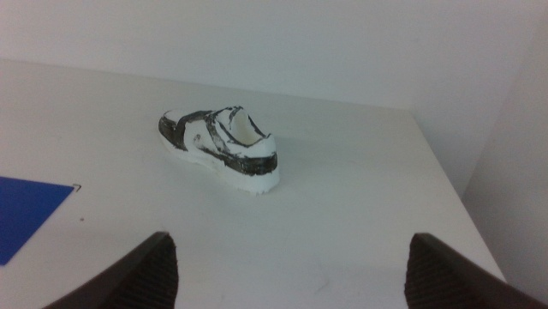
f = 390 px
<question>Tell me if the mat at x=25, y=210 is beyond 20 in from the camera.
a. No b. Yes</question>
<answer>a</answer>
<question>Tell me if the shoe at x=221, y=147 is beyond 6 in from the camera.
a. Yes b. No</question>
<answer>a</answer>
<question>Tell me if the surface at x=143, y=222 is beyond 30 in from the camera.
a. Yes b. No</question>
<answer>b</answer>
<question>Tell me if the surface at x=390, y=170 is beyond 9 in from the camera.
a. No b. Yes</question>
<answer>b</answer>
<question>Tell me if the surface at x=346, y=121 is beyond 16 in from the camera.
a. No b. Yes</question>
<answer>b</answer>
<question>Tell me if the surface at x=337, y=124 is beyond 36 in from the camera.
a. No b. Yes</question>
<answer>a</answer>
